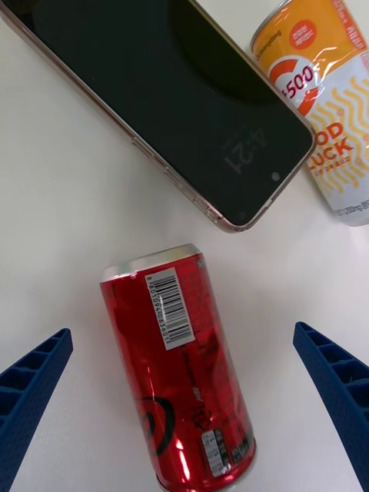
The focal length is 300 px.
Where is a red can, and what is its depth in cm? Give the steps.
Pixel: (168, 328)
Edges: (131, 387), (230, 359)
Size in pixels = sqrt((230 - 131)^2 + (387 - 359)^2) = 103 px
Physical size: about 4.6 cm
Distance = focal length * physical size / size in pixels = 300 * 4.6 / 103 = 13.4 cm
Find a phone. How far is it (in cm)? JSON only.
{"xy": [173, 82], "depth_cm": 14.9}
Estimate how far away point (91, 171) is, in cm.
17.4
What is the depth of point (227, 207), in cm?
15.0
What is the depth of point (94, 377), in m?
0.166
